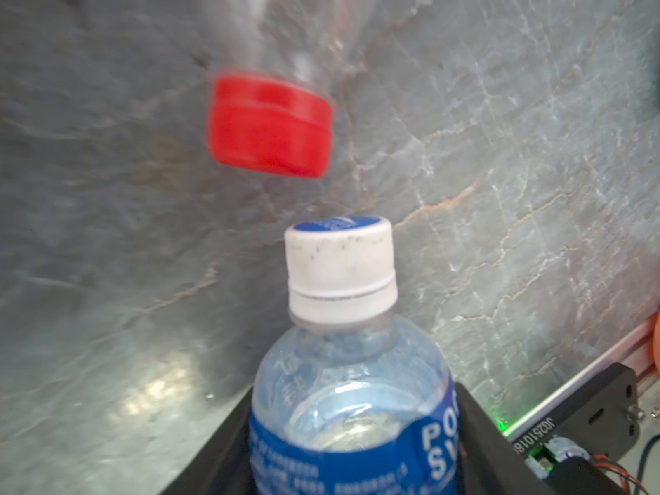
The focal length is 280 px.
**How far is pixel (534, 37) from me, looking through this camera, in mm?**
127 mm

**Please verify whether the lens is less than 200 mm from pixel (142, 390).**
yes

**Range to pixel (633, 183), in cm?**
16.3 cm

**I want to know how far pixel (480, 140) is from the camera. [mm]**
128 mm

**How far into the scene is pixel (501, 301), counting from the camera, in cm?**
14.8 cm

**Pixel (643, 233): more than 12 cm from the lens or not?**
yes

